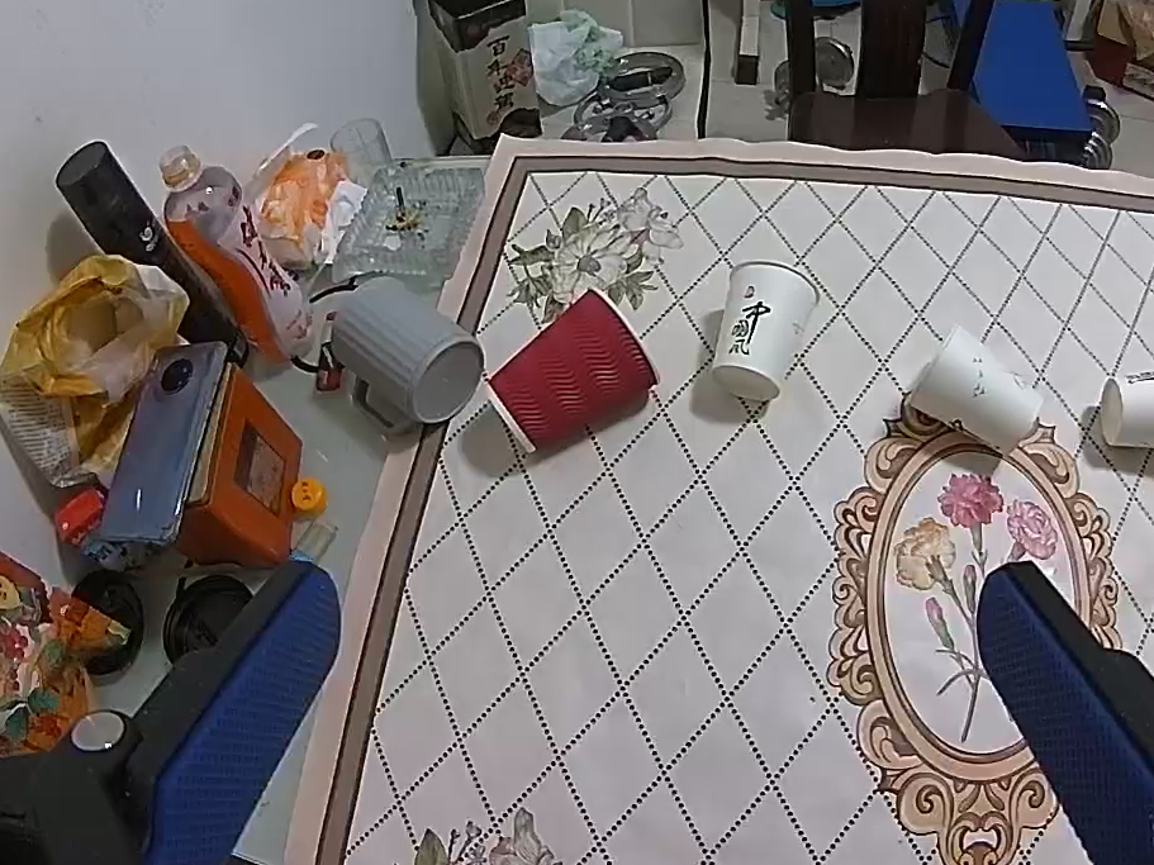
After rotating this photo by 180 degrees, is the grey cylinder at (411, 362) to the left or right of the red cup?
Right.
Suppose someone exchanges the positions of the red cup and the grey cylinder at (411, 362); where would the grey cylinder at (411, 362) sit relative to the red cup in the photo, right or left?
Right.
